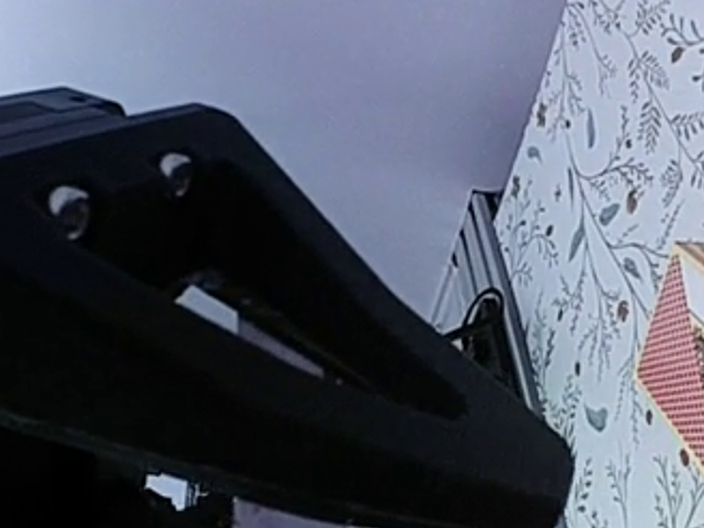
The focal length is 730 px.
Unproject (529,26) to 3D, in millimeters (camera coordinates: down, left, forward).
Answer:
(-184, -141, 543)

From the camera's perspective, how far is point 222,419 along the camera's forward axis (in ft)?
0.220

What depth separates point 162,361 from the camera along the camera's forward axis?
0.217ft

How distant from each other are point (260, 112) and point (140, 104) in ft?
0.328

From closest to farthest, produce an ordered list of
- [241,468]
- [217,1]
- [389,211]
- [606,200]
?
[241,468] < [606,200] < [217,1] < [389,211]

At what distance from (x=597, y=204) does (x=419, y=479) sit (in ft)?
1.202

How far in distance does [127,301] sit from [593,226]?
14.88 inches

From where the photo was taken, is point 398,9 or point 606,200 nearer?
point 606,200

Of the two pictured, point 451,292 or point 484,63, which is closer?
point 484,63

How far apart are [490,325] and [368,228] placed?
0.186 metres

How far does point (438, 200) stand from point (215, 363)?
596 mm

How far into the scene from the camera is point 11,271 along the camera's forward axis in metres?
0.063

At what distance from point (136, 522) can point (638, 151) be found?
0.315 m

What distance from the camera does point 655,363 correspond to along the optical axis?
11.36 inches

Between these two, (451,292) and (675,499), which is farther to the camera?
(451,292)

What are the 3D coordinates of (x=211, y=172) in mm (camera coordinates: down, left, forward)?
(-13, 20, 101)

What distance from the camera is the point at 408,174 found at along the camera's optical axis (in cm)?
63.5

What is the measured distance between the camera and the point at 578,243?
427 mm

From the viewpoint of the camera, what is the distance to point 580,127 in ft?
1.426

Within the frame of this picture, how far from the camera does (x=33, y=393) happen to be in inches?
2.61

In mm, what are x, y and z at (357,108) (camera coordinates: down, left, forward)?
(-127, -5, 590)

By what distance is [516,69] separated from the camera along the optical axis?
56.8 cm

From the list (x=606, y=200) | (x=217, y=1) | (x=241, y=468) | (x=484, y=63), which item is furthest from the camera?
(x=484, y=63)
